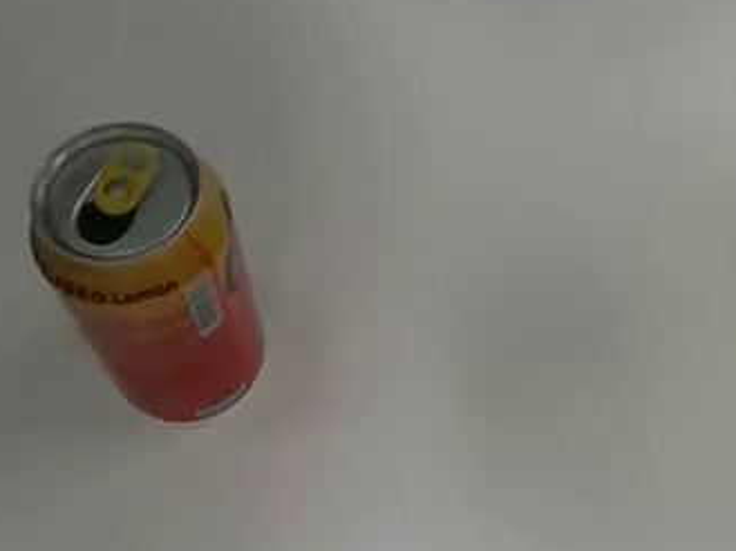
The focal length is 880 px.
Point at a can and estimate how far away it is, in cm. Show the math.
Position in the image: (144, 272)
Opposite edges: (76, 323), (230, 219)
Span in pixels = sqrt((230 - 76)^2 + (323 - 219)^2) = 186 px
Actual span: about 6.2 cm
Depth = focal length * actual span / span in pixels = 880 * 6.2 / 186 = 29.3 cm
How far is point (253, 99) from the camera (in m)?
0.451
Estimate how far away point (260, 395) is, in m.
0.380
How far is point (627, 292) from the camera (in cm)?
41.3
